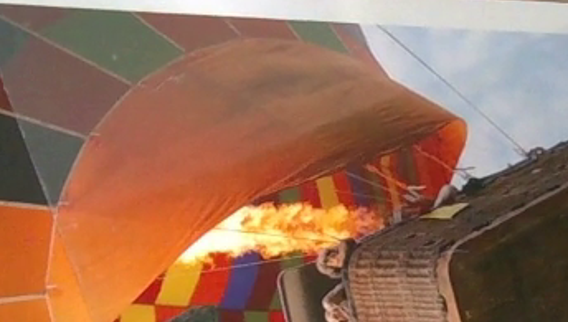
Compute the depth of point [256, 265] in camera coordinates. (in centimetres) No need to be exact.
31 cm
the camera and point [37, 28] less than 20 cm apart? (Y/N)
N
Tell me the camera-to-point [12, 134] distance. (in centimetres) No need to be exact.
34 cm
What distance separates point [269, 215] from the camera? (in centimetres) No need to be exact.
31 cm
